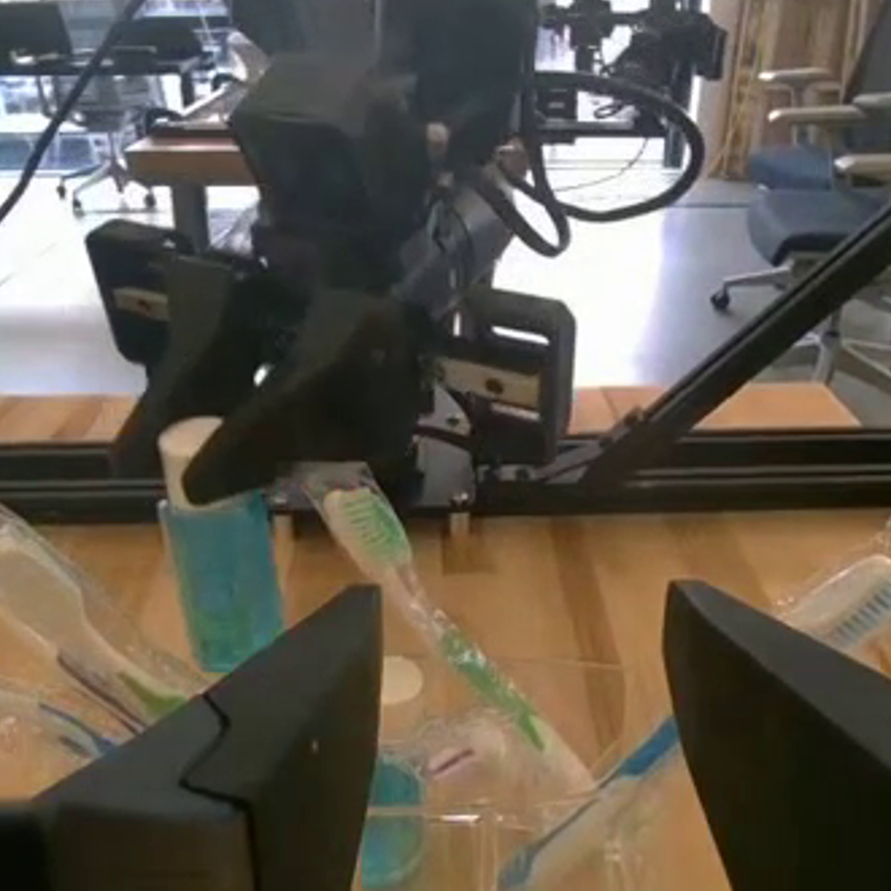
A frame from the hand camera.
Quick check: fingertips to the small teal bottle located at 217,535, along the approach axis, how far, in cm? 13.5 centimeters
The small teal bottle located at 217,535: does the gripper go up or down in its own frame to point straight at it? down
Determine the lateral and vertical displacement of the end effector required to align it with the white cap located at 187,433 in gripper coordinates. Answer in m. left by 0.089 meters; down by 0.027 meters
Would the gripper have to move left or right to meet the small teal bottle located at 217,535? left
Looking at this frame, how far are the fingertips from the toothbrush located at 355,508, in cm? 14.2 centimeters
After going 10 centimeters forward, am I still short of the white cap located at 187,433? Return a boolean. true
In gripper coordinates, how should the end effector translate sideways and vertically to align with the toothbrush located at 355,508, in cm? left by 3.8 centimeters; down by 4.3 centimeters
